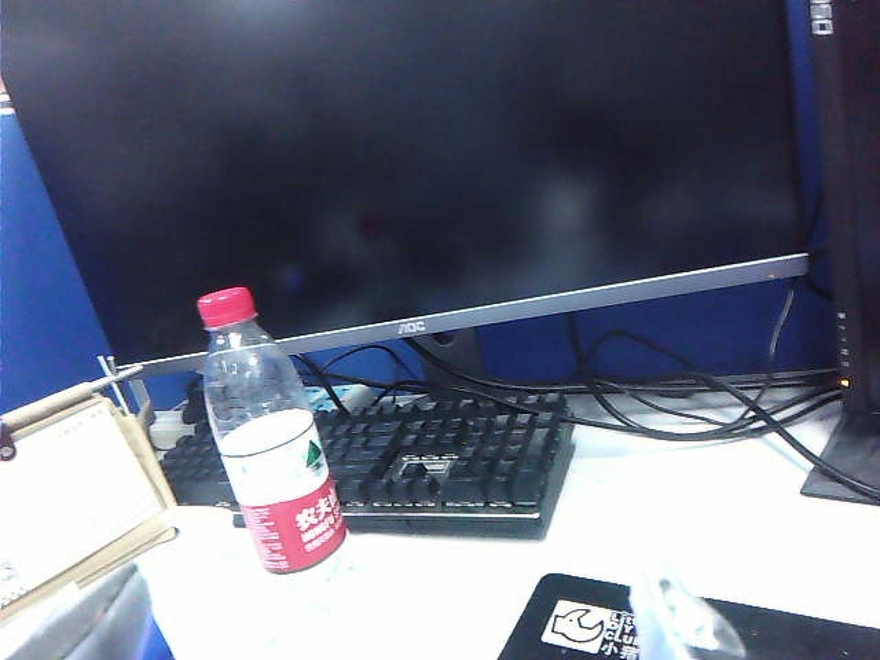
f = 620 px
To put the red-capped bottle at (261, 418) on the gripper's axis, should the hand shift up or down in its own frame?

down

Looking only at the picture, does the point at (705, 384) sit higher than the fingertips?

yes

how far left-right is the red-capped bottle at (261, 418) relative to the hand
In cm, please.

11.4 left

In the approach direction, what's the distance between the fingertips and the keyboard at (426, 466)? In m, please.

0.315

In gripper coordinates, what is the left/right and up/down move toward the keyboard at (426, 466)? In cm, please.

1.5 left and 28.3 down

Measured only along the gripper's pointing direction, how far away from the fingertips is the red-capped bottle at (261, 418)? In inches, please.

9.6

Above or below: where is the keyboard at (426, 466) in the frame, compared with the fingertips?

above

